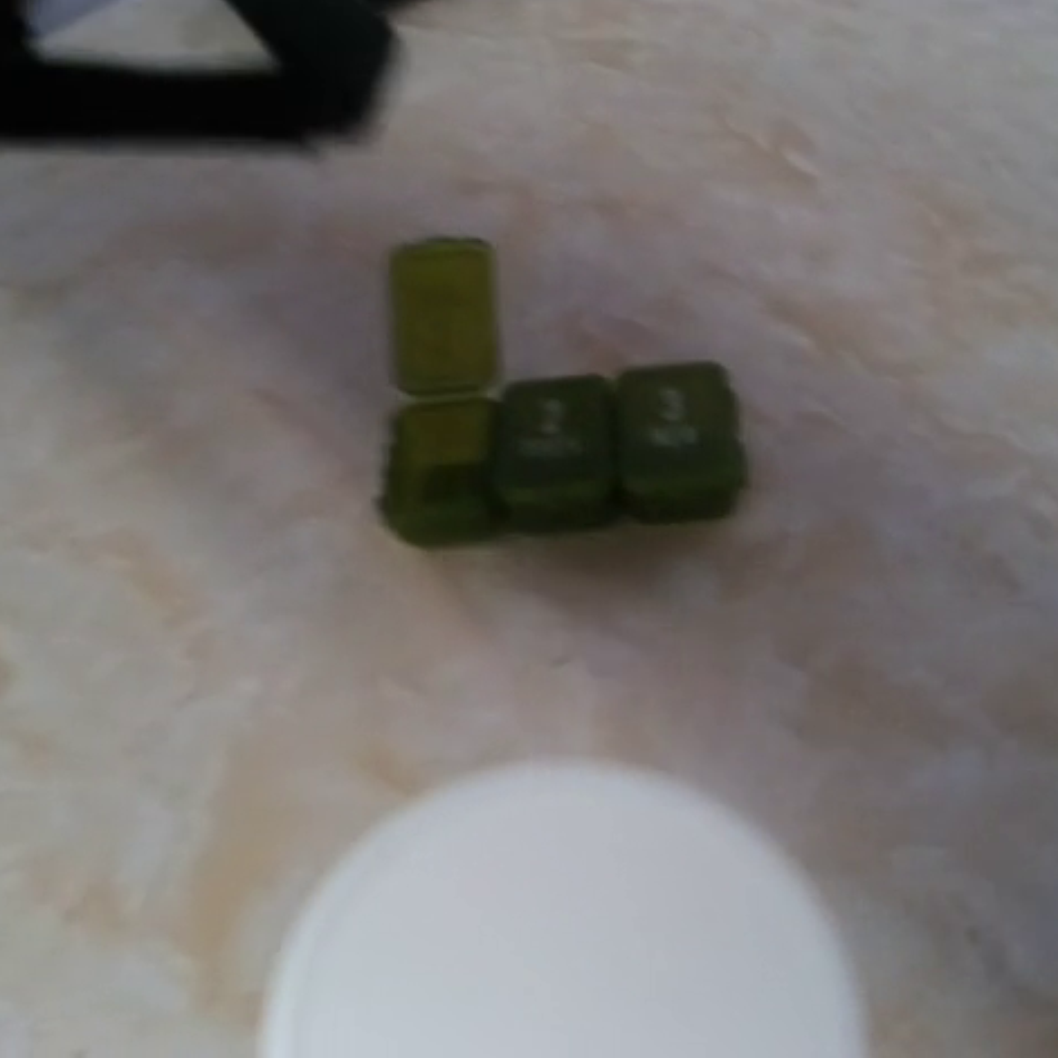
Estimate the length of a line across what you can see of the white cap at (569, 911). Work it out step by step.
Real span: about 10.5 cm
Edge pixels: (308, 911), (823, 911)
Span in the image = 823 - 308 = 515 px
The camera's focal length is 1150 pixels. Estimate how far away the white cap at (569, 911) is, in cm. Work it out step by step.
Depth = focal length * real span / span in the image = 1150 * 10.5 / 515 = 23.4 cm
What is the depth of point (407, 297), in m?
0.300
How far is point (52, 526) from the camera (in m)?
0.322
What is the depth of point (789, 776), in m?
0.235
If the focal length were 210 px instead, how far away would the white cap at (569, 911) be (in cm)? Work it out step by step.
Depth = focal length * real span / span in the image = 210 * 10.5 / 515 = 4.3 cm
